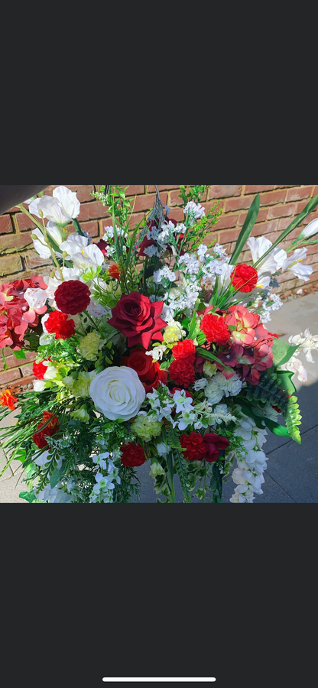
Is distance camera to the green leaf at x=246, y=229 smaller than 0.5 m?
No

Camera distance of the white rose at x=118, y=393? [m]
0.725

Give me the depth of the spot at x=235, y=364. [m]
0.770

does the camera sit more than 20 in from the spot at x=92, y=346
Yes

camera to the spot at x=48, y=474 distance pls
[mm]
811

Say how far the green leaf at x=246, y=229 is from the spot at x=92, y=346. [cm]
37.8

